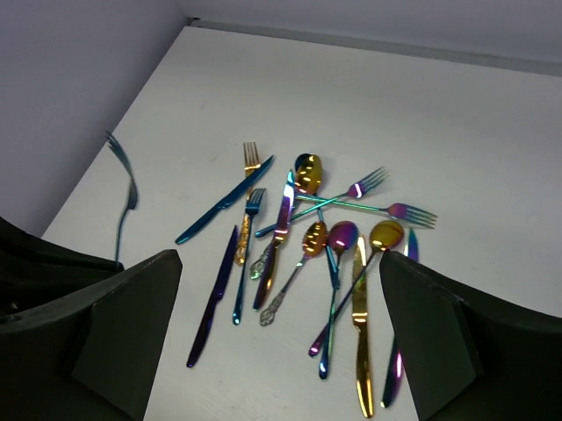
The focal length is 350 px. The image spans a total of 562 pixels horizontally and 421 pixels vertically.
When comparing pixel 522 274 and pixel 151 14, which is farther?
pixel 151 14

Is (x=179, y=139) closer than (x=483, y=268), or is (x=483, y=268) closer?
(x=483, y=268)

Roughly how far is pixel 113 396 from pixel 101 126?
780 millimetres

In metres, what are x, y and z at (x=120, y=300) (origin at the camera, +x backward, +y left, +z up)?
(-0.095, 0.044, -0.025)

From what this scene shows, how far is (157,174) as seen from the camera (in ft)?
2.13

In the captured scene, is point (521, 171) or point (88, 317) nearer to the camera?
point (88, 317)

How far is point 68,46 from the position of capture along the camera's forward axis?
25.53 inches

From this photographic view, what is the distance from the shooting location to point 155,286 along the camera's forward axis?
0.12 metres

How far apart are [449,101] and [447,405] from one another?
1.674 feet

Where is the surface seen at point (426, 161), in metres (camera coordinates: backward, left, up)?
(-0.482, -0.207, 0.066)

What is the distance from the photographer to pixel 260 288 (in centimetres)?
48.7

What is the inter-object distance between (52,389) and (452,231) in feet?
1.49

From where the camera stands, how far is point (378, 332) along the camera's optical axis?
41.9 cm

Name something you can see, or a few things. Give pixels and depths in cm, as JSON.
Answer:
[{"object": "gold knife", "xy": [360, 343], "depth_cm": 41.8}, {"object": "purple knife", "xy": [213, 297], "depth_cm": 50.8}]

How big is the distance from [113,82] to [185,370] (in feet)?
2.00

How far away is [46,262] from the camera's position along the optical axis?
25.3 cm

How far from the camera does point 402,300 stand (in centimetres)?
12.0

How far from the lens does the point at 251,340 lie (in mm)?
468
